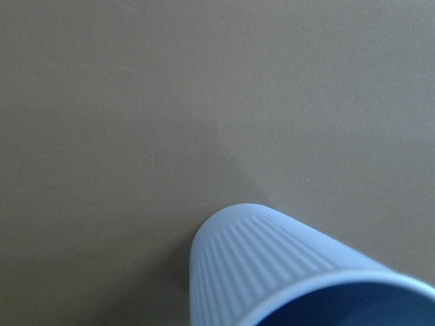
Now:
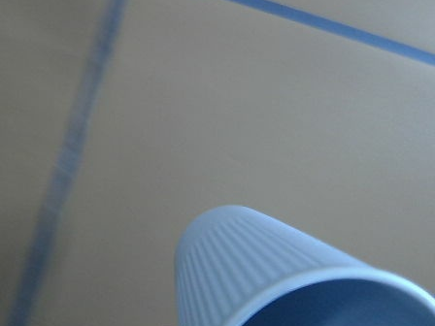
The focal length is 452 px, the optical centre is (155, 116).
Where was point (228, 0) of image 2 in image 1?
out of view
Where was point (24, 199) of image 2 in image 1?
out of view
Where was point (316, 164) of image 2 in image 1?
out of view
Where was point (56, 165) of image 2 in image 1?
out of view
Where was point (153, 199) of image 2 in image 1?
out of view
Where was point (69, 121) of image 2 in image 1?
out of view
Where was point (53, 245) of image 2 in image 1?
out of view
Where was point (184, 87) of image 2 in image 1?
out of view
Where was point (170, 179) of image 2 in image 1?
out of view
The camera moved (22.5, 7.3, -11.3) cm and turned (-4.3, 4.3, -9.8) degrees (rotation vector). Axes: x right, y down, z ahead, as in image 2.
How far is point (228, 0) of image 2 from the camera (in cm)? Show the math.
Same point in image 1: out of view, so can't triangulate
Depth ≈ 36.5 cm
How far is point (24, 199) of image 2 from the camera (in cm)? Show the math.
Same point in image 1: out of view, so can't triangulate
Depth ≈ 37.5 cm
